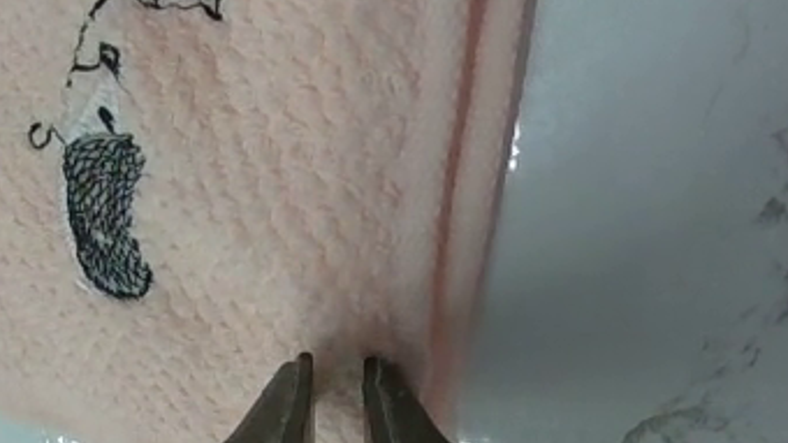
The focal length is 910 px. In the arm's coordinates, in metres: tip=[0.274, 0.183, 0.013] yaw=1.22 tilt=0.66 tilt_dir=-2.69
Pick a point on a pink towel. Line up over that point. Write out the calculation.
Pink towel: pixel (68, 38)
Where the gripper would land: (349, 375)
Gap right in the image ≈ -0.053 m
Gap up in the image ≈ 0.052 m
Image right, in the arm's axes = (cos(yaw), sin(yaw)) = (cos(1.22), sin(1.22)) = (0.344, 0.939)
Image up, in the arm's axes = (-sin(yaw), cos(yaw)) = (-0.939, 0.344)
Move = gap right × image right + gap up × image up = -0.053 × (0.344, 0.939) + 0.052 × (-0.939, 0.344) = (-0.067, -0.032) m
New position = tip + move = (0.274, 0.183) + (-0.067, -0.032) = (0.207, 0.151) m
Distance to move = √((-0.067)² + (-0.032)²) = 0.074 m
Lined up before moving (within 0.02 m)? 0.074 ≥ 0.02, so no
